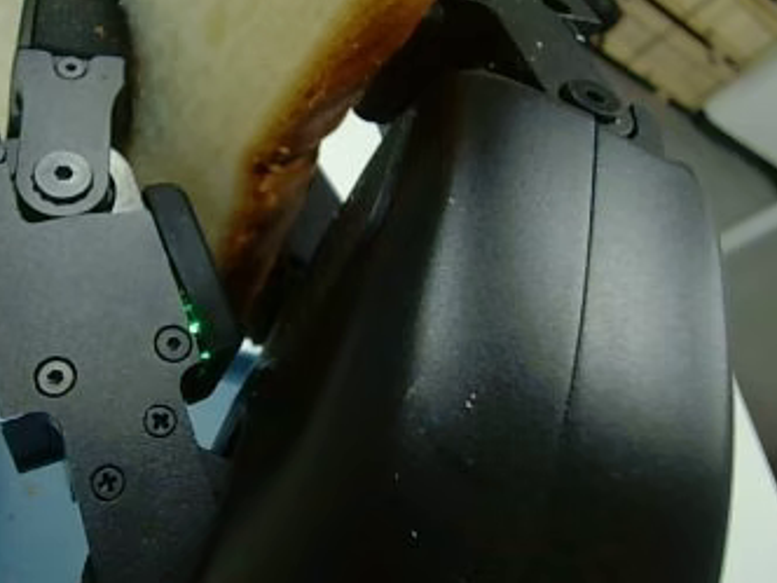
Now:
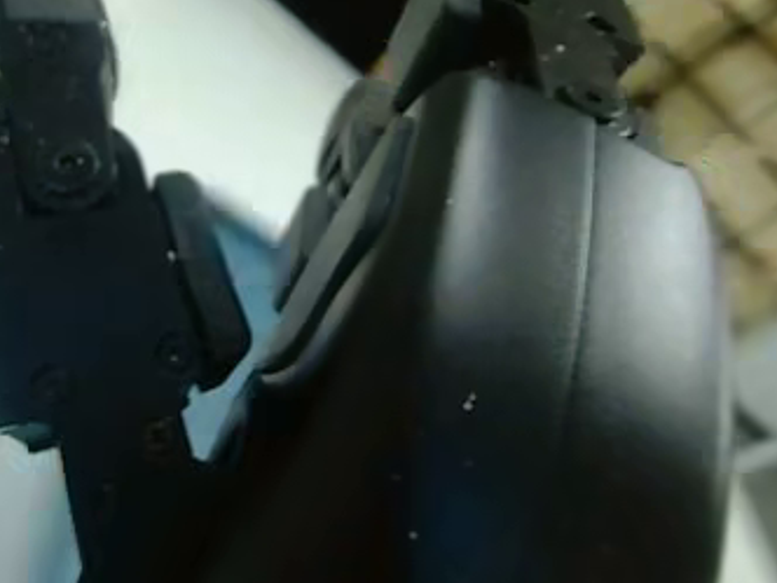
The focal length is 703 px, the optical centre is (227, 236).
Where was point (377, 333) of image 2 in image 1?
on the gripper
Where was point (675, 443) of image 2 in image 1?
on the gripper
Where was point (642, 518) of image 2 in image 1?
on the gripper
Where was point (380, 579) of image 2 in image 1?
on the gripper
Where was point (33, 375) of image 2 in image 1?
on the gripper
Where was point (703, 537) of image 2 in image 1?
on the gripper
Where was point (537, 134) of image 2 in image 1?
on the gripper
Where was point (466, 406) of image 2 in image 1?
on the gripper
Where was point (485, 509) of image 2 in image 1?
on the gripper
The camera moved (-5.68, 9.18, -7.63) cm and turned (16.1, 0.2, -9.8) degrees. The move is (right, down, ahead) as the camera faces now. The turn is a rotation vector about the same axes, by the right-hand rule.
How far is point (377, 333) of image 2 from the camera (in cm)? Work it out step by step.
Same point in image 1: it moves with the camera, so can't triangulate
Depth ≈ 6.1 cm
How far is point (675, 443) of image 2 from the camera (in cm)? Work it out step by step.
Same point in image 1: it moves with the camera, so can't triangulate
Depth ≈ 5.9 cm
